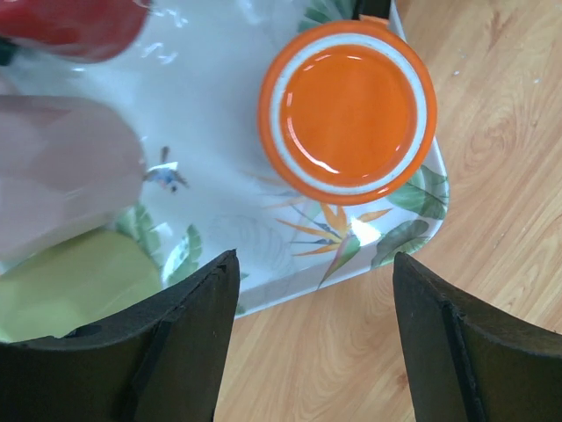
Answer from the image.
Question: Still short of the red mug after the jaws advance 5 centimeters straight ahead? True or false?
Answer: true

Question: Lateral offset direction of the red mug relative to the TCP: left or right? Use a full sentence.
Answer: With respect to the fingers, the red mug is located on the left.

Question: How far from the tips of my gripper is the floral tray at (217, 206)? I need it in cm. Use a full sentence.
Answer: The distance separating the floral tray from the fingertips is 13.6 centimeters.

